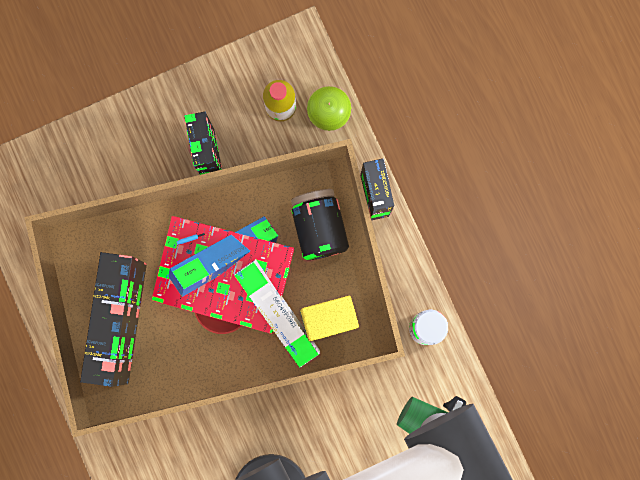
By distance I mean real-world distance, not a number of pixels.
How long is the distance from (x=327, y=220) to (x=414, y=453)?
69.1 cm

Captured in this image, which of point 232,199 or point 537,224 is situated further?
point 537,224

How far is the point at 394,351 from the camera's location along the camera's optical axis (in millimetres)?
2165

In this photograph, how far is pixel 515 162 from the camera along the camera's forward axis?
3109 millimetres

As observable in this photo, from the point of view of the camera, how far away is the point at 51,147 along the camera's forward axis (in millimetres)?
2220

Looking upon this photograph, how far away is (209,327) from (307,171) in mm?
346

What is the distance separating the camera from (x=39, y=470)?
3035 mm

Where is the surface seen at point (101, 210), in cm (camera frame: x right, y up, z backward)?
(-40.3, 5.4, -215.4)

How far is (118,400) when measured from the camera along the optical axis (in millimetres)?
2172

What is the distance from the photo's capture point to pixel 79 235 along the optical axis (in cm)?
220.1

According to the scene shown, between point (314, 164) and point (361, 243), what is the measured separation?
174 mm

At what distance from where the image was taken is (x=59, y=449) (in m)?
3.040

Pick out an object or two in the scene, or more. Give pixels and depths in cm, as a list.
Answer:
- box [377, 189]: 204.3 cm

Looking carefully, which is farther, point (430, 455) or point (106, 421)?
point (106, 421)

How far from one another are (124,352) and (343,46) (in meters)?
1.345

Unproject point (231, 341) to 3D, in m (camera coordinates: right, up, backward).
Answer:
(-0.165, -0.189, -2.182)

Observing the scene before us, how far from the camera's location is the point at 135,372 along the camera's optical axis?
217.6cm

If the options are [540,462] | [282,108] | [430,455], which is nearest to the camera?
[430,455]
